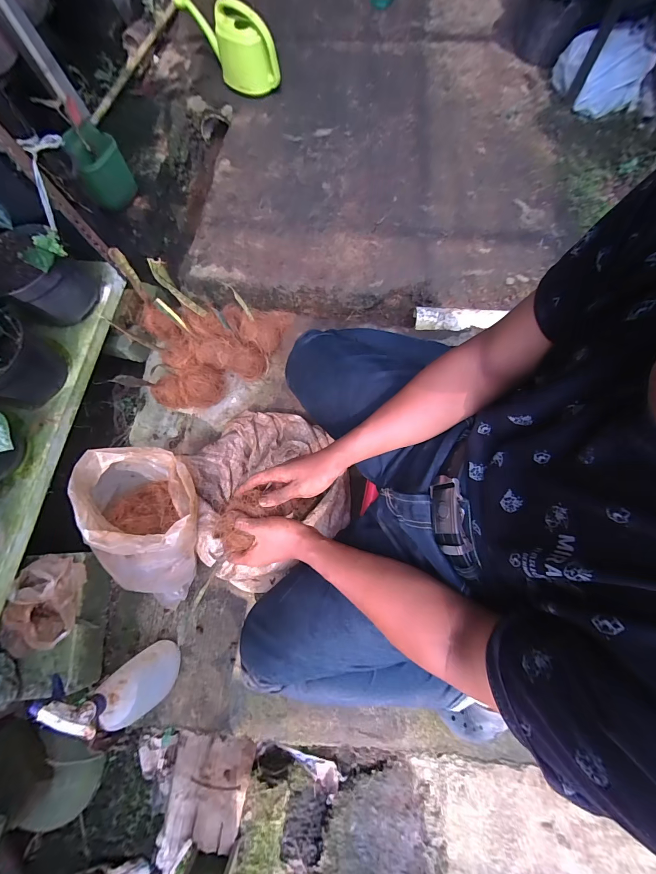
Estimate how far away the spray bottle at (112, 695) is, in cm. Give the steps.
Edges: (37, 723), (180, 652)
Real size ≈ 28.5 cm
Size in pixels = √((180 - 37)² + (723 - 652)²) = 160 px
Focal length ≈ 330 px
Depth = focal length × real size / size in pixels = 330 × 28.5 / 160 = 58.8 cm
